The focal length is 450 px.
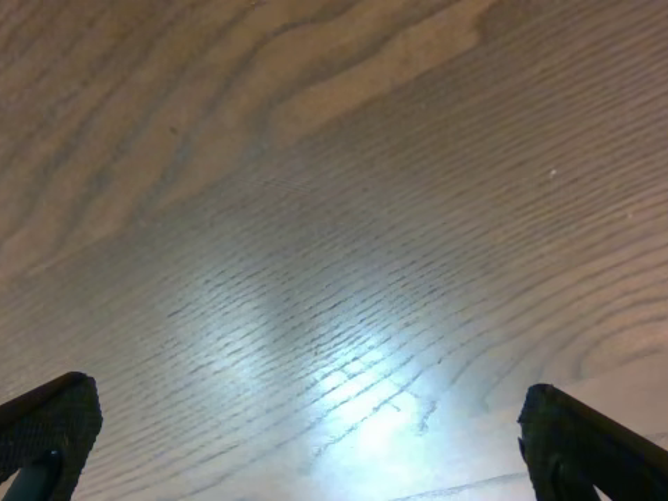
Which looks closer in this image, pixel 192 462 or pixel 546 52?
pixel 546 52

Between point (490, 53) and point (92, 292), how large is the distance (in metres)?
0.224

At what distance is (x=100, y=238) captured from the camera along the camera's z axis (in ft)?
0.725

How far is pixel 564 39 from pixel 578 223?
81 mm

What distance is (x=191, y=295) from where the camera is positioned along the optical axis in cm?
23.2

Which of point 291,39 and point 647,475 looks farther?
point 291,39

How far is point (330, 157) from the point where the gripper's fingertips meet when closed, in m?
0.137

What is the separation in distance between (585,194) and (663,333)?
0.287ft

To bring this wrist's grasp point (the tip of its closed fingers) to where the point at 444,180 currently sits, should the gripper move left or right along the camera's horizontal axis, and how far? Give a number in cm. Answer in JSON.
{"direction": "right", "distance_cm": 5.7}

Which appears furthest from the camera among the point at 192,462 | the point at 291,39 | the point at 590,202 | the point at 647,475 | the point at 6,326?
the point at 192,462

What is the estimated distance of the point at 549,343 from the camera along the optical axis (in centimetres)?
23.9

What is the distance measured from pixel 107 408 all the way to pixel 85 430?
0.191 meters

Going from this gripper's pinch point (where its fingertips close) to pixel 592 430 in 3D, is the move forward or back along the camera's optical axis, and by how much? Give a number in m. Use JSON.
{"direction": "back", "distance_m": 0.018}

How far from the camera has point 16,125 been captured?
202 mm

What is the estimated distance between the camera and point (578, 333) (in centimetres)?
23.7

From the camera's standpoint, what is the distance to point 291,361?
0.801 feet

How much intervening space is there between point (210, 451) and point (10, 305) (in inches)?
5.52

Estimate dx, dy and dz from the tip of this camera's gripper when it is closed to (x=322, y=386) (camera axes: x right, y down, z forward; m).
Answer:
(-0.001, 0.040, 0.155)

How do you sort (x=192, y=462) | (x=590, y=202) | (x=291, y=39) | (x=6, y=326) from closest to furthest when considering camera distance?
(x=291, y=39), (x=590, y=202), (x=6, y=326), (x=192, y=462)

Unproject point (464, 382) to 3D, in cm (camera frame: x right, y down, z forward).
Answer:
(6.9, 7.1, 24.7)

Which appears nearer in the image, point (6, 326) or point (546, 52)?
point (546, 52)

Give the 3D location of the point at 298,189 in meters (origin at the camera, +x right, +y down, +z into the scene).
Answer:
(-0.017, -0.029, 0.213)

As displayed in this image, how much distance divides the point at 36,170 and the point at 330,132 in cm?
14.4

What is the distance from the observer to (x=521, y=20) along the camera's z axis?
18.9 cm

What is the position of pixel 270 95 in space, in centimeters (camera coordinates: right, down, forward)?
(-2.8, -6.9, 19.9)

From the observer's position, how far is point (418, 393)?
250 millimetres

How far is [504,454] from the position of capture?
0.863ft
